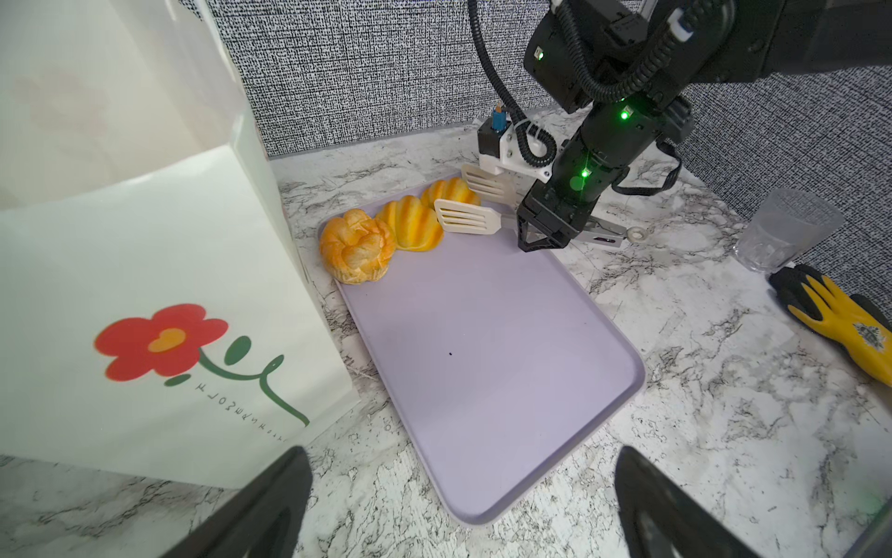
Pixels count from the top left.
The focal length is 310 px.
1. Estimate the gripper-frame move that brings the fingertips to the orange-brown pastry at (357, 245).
left by 11.1 centimetres; down by 3.4 centimetres; forward by 27.1 centimetres
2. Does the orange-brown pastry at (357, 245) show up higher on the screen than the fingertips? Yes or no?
yes
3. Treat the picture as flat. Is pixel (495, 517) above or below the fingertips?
below
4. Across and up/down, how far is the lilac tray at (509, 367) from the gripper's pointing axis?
right by 5.9 centimetres; down by 14.4 centimetres
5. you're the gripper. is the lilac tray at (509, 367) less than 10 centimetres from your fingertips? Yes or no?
no
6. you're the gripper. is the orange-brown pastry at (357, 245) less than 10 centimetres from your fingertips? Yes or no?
no
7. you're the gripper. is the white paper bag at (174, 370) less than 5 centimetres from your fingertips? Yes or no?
no
